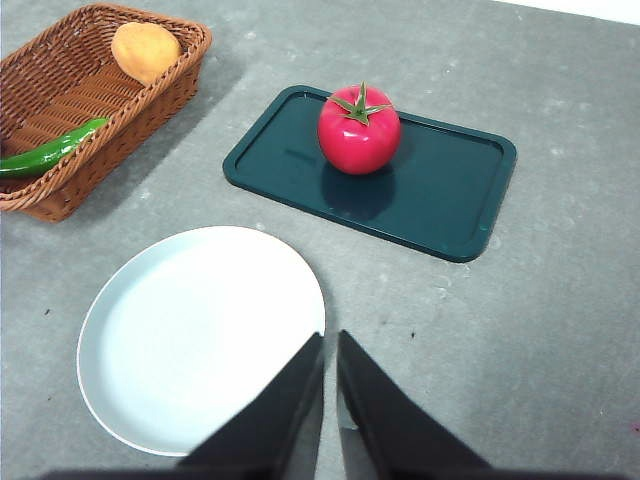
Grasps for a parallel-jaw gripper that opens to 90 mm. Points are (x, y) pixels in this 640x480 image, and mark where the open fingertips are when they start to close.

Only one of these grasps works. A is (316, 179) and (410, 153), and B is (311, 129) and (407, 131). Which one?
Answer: B

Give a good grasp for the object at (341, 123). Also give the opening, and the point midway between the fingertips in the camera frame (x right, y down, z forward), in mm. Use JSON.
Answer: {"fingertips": [[310, 129], [407, 128]], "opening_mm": 90, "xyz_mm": [29, -102, 420]}

